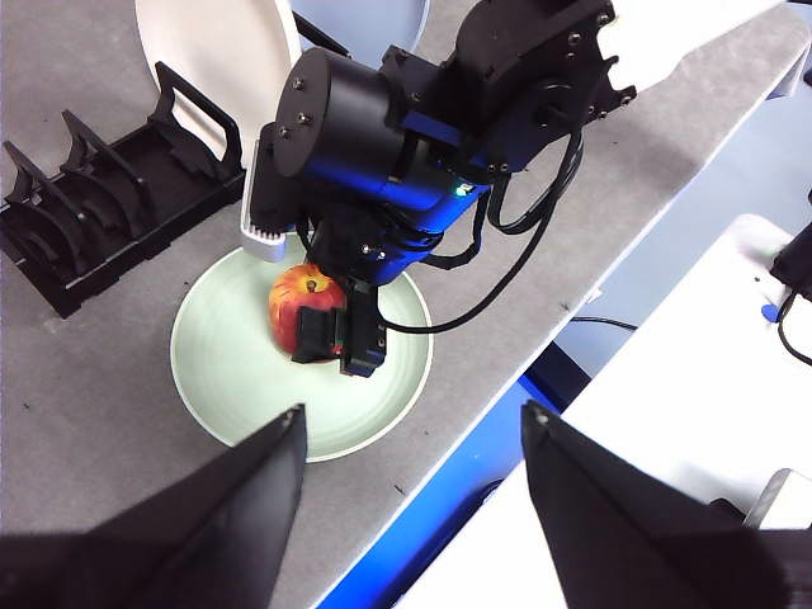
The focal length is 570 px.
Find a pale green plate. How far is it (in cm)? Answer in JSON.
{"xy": [235, 379], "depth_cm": 45.1}
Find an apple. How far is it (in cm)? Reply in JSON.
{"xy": [302, 286], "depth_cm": 43.1}
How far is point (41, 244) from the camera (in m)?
0.472
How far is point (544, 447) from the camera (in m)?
0.114
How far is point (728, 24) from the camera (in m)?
0.244
